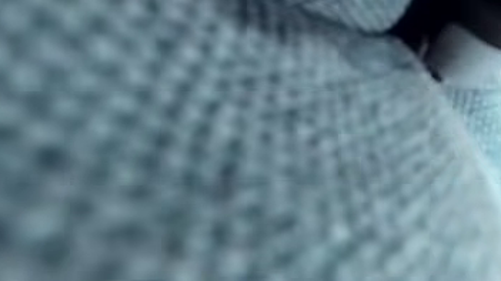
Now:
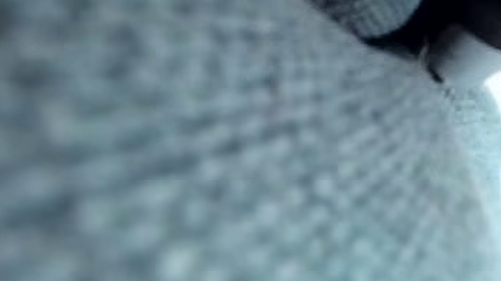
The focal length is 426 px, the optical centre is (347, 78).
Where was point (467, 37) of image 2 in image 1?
on the gripper
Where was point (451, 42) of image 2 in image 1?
on the gripper
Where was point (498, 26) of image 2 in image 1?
on the gripper
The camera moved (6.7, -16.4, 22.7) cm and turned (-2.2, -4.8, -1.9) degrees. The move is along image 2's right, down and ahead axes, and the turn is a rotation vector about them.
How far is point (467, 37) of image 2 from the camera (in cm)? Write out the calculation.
Same point in image 1: it moves with the camera, so can't triangulate
Estimated depth ~ 7.6 cm
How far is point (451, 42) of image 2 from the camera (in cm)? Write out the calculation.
Same point in image 1: it moves with the camera, so can't triangulate
Estimated depth ~ 7.9 cm
